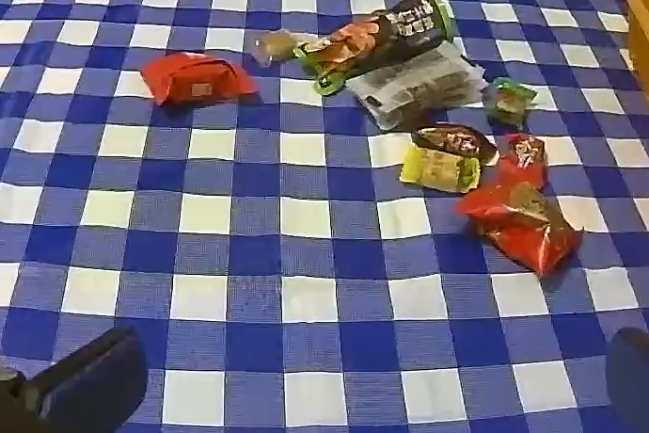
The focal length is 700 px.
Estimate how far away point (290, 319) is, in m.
0.332
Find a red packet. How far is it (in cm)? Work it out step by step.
Pixel: (184, 74)
Opposite edges: (145, 79), (248, 75)
Size in pixels = √((248 - 145)² + (79 - 75)²) = 103 px
Physical size ≈ 6.7 cm
Distance = focal length × physical size / size in pixels = 700 × 6.7 / 103 = 45.5 cm
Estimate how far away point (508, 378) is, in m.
0.321
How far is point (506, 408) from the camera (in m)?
0.309
